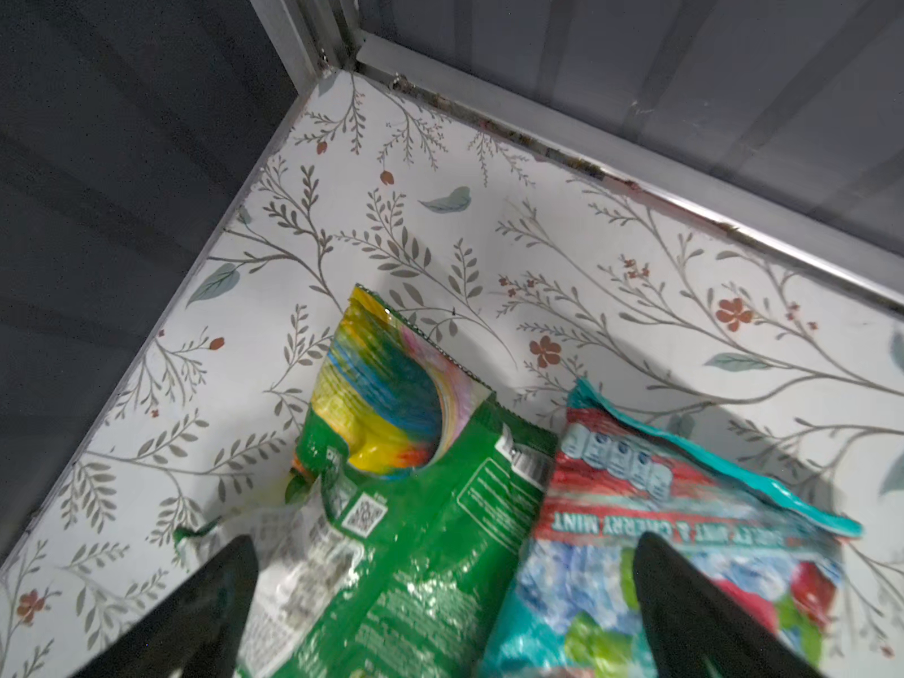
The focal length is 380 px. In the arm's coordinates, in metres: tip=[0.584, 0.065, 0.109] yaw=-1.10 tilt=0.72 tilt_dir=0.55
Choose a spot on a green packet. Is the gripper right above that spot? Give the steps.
Green packet: at (416, 529)
Spot straight below the gripper: (450, 517)
Gap right in the image ~ -0.013 m
Gap up in the image ~ -0.003 m
Image right, in the arm's axes = (cos(yaw), sin(yaw)) = (cos(-1.10), sin(-1.10)) = (0.454, -0.891)
Image up, in the arm's axes = (-sin(yaw), cos(yaw)) = (0.891, 0.454)
Move = gap right * image right + gap up * image up = -0.013 * (0.454, -0.891) + (-0.003) * (0.891, 0.454) = (-0.009, 0.010) m
New position = tip + move = (0.584, 0.065) + (-0.009, 0.010) = (0.575, 0.075) m
Distance to move = sqrt((-0.009)**2 + 0.010**2) = 0.013 m
Lined up (within 0.02 m)? 0.013 < 0.02, so yes
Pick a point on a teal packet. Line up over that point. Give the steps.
Teal packet: at (581, 571)
Spot straight below the gripper: (450, 517)
Gap right in the image ~ 0.045 m
Gap up in the image ~ -0.014 m
Image right, in the arm's axes = (cos(yaw), sin(yaw)) = (cos(-1.10), sin(-1.10)) = (0.454, -0.891)
Image up, in the arm's axes = (-sin(yaw), cos(yaw)) = (0.891, 0.454)
Move = gap right * image right + gap up * image up = 0.045 * (0.454, -0.891) + (-0.014) * (0.891, 0.454) = (0.008, -0.046) m
New position = tip + move = (0.584, 0.065) + (0.008, -0.046) = (0.592, 0.019) m
Distance to move = sqrt(0.008**2 + (-0.046)**2) = 0.047 m
Lined up before the move (within 0.02 m)? 0.047 >= 0.02, so no
